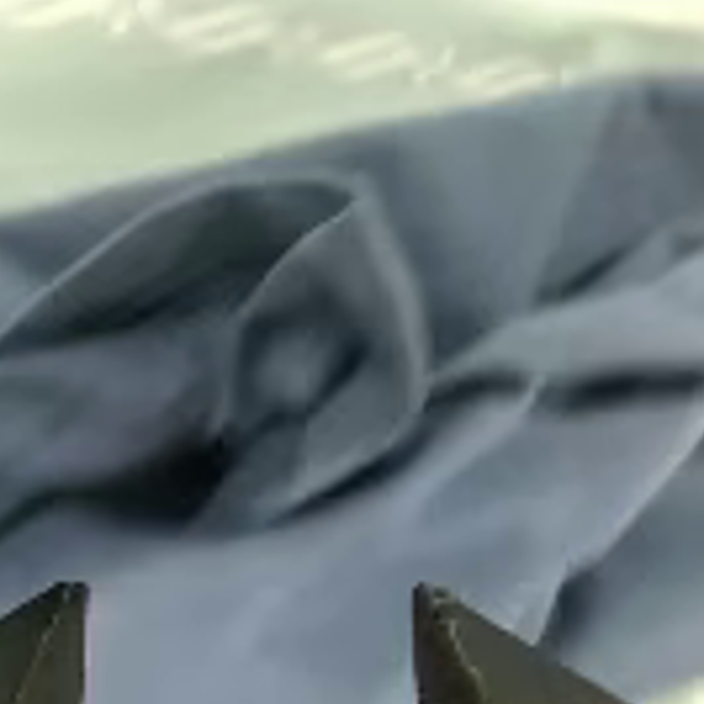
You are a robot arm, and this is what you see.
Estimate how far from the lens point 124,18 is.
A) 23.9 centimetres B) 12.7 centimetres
A)
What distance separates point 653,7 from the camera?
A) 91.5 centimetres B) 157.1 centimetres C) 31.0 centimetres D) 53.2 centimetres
C)
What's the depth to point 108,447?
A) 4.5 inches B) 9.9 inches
B)
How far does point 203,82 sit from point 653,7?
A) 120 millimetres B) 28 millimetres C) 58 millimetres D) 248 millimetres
A)
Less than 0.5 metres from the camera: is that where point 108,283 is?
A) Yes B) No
A)
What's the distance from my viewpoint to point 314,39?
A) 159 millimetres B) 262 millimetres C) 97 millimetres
B)
